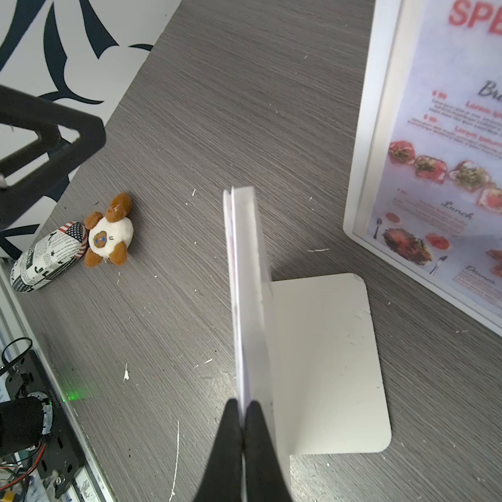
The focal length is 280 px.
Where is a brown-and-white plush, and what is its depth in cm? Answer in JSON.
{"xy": [110, 227], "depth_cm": 38.8}
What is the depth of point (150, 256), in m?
0.398
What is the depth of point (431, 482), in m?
0.228
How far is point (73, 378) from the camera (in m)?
0.413
